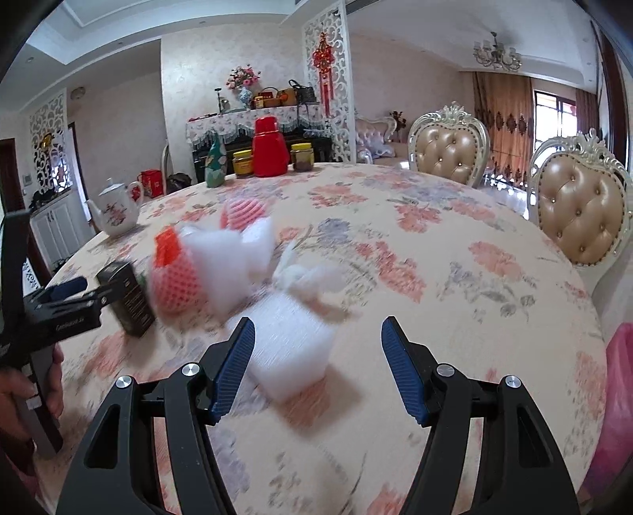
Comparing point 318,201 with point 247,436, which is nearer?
point 247,436

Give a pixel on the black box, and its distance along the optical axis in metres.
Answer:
(126, 297), 0.204 metres

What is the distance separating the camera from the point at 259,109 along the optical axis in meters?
2.247

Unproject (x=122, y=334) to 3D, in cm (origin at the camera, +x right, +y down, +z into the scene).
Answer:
(-25.1, 9.3, 22.5)

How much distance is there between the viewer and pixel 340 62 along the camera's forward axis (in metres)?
1.917

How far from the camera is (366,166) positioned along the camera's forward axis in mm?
940

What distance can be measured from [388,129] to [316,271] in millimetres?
3668

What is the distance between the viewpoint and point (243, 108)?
2.250m

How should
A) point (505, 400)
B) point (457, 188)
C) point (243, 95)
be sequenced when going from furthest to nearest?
point (243, 95) → point (457, 188) → point (505, 400)

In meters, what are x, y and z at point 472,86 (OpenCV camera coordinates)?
(3.409, -3.897, 3.556)

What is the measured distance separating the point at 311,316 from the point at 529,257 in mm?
398

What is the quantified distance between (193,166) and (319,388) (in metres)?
2.841

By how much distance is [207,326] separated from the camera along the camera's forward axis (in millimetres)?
244

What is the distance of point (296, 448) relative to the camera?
0.134 m

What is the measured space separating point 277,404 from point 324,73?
301.3cm

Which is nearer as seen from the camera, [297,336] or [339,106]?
[297,336]

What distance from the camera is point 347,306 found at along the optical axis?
0.861 ft

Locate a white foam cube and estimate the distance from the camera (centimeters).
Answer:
(292, 344), 16.0 centimeters

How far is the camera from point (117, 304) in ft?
0.647
